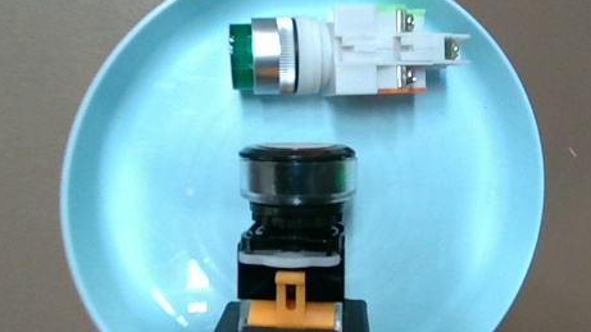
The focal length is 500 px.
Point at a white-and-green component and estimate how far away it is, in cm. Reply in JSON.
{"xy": [342, 57], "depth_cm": 16.6}
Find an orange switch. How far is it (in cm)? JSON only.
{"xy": [292, 253], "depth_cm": 13.8}
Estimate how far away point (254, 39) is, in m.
0.166
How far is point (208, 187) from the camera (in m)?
0.197
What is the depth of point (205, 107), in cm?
19.3
